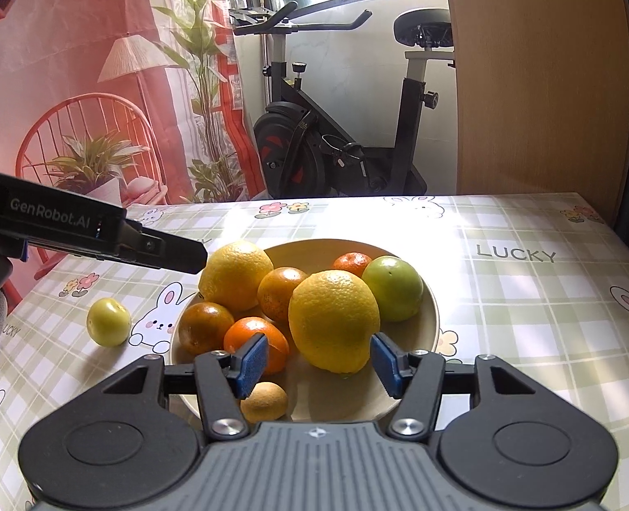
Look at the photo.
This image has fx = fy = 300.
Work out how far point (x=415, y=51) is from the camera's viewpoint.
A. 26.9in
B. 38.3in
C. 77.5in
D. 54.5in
A
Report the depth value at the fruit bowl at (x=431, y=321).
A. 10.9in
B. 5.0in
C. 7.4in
C
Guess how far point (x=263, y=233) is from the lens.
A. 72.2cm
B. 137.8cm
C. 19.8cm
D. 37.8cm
D
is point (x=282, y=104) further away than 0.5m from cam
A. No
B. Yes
B
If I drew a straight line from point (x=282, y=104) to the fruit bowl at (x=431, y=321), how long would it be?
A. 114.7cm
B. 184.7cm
A
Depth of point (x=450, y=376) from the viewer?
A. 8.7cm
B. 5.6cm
A
